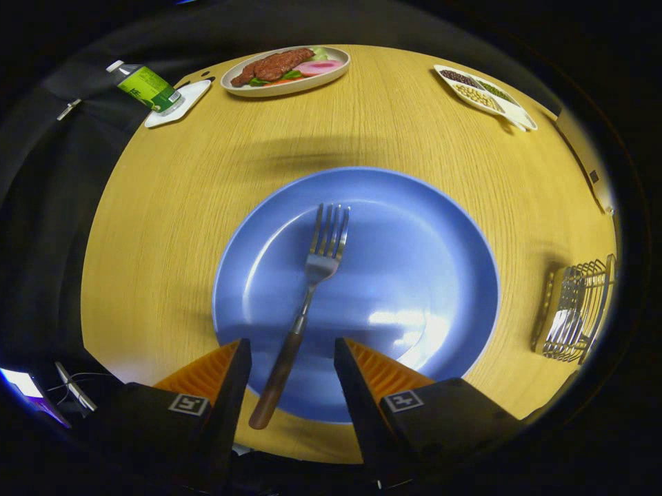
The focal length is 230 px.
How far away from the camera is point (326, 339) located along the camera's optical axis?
154mm

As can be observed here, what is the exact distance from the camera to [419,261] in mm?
160

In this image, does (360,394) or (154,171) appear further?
(154,171)

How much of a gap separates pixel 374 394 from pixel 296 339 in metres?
0.08

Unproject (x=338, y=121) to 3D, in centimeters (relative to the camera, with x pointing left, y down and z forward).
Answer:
(-1.5, -15.5, 20.7)

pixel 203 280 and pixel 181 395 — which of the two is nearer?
pixel 181 395

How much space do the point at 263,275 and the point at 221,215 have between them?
8.4 cm

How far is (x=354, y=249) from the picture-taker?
0.17 meters

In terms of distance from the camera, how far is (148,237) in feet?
0.66

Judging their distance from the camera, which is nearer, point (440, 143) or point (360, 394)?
point (360, 394)

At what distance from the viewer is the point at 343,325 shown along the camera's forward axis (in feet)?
0.51

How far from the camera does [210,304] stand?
17.5 centimetres

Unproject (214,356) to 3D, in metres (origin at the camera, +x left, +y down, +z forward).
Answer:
(0.063, 0.071, 0.101)

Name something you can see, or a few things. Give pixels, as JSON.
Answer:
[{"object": "wire cutlery holder", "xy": [576, 311]}]

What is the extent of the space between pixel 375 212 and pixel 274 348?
14.2 centimetres

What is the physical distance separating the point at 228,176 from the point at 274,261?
12.1 cm

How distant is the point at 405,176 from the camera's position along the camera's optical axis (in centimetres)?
15.4

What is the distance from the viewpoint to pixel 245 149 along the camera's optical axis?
212mm
